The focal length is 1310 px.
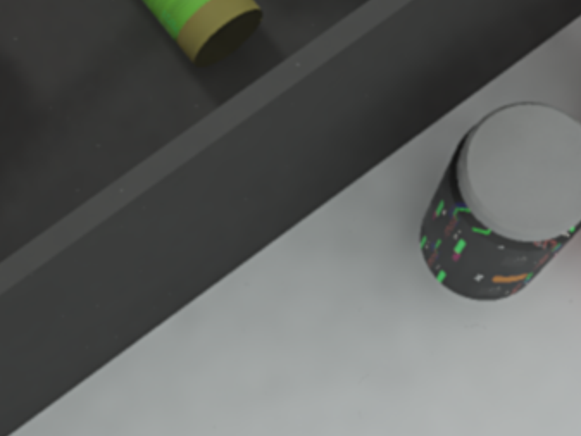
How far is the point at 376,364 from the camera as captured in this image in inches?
26.08

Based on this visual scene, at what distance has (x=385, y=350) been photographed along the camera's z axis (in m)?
0.66

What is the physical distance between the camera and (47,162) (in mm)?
682

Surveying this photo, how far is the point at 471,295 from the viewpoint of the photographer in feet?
2.16
